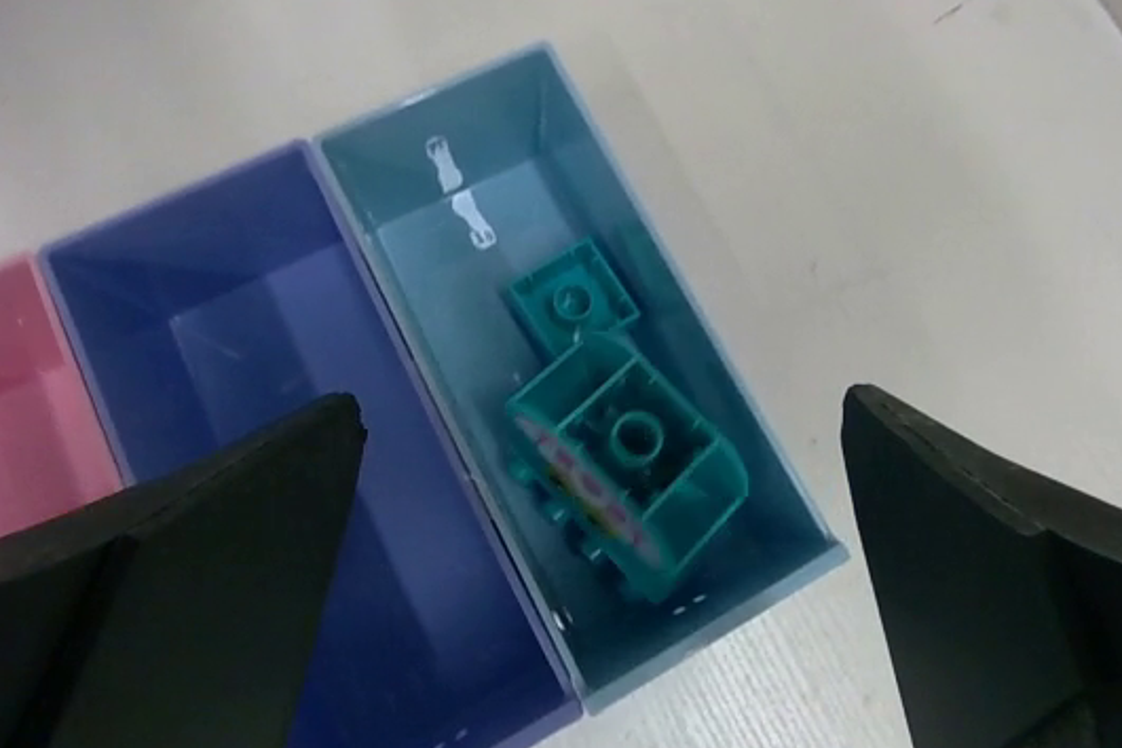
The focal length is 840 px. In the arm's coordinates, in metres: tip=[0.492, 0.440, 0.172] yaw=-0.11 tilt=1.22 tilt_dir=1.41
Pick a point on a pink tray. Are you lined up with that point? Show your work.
Pink tray: pixel (30, 457)
Going straight down, the gripper lands at: (576, 468)
Error right in the image ≈ -0.170 m
Error up in the image ≈ 0.011 m
Image right, in the arm's axes = (cos(yaw), sin(yaw)) = (cos(-0.11), sin(-0.11)) = (0.994, -0.110)
Image up, in the arm's axes = (-sin(yaw), cos(yaw)) = (0.110, 0.994)
Move = error right × image right + error up × image up = -0.170 × (0.994, -0.110) + 0.011 × (0.110, 0.994) = (-0.168, 0.030) m
Goal = tip + move = (0.492, 0.440) + (-0.168, 0.030) = (0.324, 0.470) m
Distance to move = √((-0.168)² + 0.030²) = 0.171 m
Lined up (within 0.02 m)? 0.171 ≥ 0.02, so no
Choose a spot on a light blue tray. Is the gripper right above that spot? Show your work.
Light blue tray: pixel (468, 182)
Going straight down, the gripper lands at: (576, 468)
Error right in the image ≈ -0.037 m
Error up in the image ≈ 0.109 m
Image right, in the arm's axes = (cos(yaw), sin(yaw)) = (cos(-0.11), sin(-0.11)) = (0.994, -0.110)
Image up, in the arm's axes = (-sin(yaw), cos(yaw)) = (0.110, 0.994)
Move = error right × image right + error up × image up = -0.037 × (0.994, -0.110) + 0.109 × (0.110, 0.994) = (-0.025, 0.112) m
Goal = tip + move = (0.492, 0.440) + (-0.025, 0.112) = (0.467, 0.552) m
Distance to move = √((-0.025)² + 0.112²) = 0.115 m
Lined up (within 0.02 m)? 0.115 ≥ 0.02, so no
